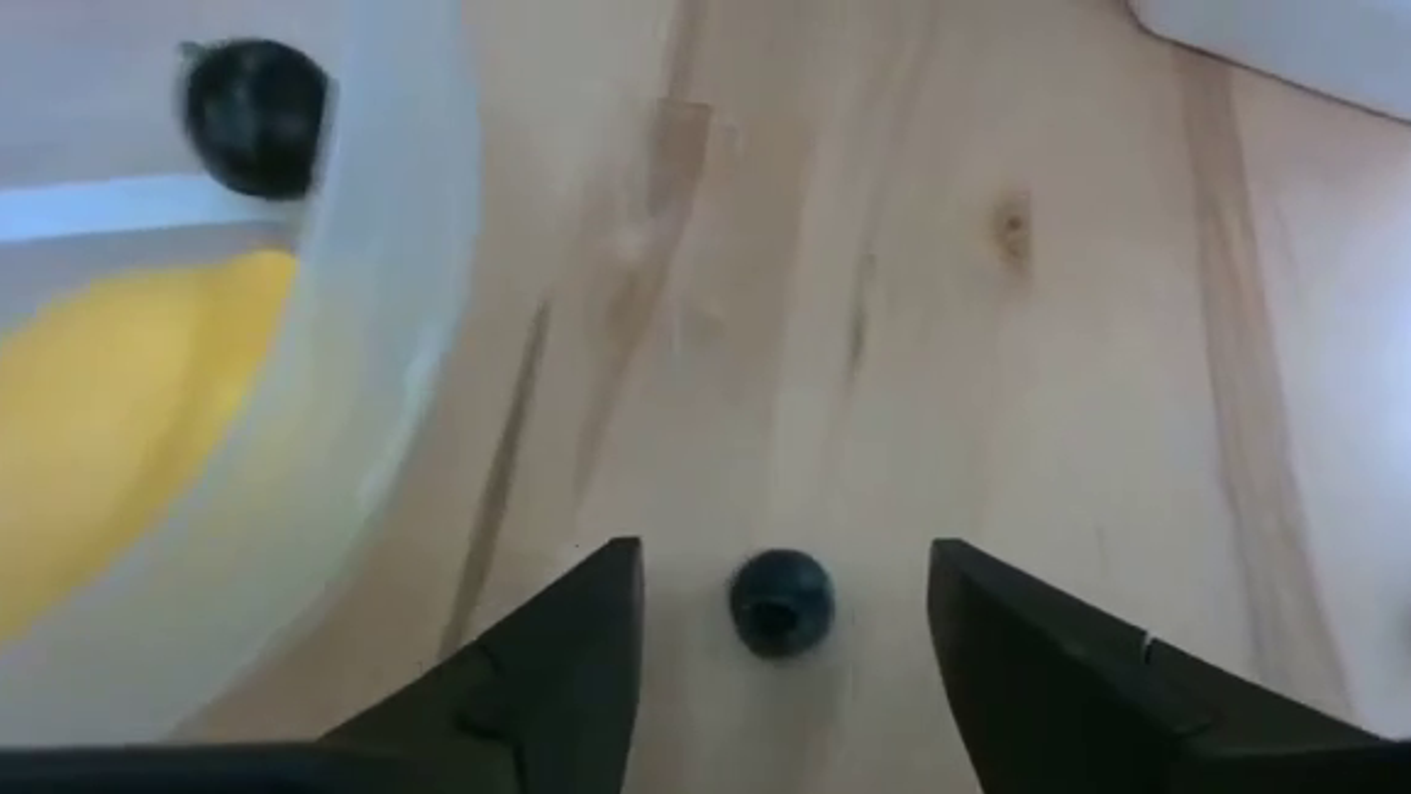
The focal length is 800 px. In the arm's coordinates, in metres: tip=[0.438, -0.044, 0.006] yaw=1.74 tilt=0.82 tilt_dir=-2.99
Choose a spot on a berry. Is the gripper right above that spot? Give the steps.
Berry: pixel (784, 602)
Spot straight below the gripper: (798, 594)
Gap right in the image ~ -0.002 m
Gap up in the image ~ -0.002 m
Image right, in the arm's axes = (cos(yaw), sin(yaw)) = (cos(1.74), sin(1.74)) = (-0.168, 0.986)
Image up, in the arm's axes = (-sin(yaw), cos(yaw)) = (-0.986, -0.168)
Move = gap right * image right + gap up * image up = -0.002 * (-0.168, 0.986) + (-0.002) * (-0.986, -0.168) = (0.002, -0.002) m
Goal = tip + move = (0.438, -0.044) + (0.002, -0.002) = (0.440, -0.046) m
Length of the move = sqrt(0.002**2 + (-0.002)**2) = 0.003 m
Lined up (within 0.02 m)? 0.003 < 0.02, so yes
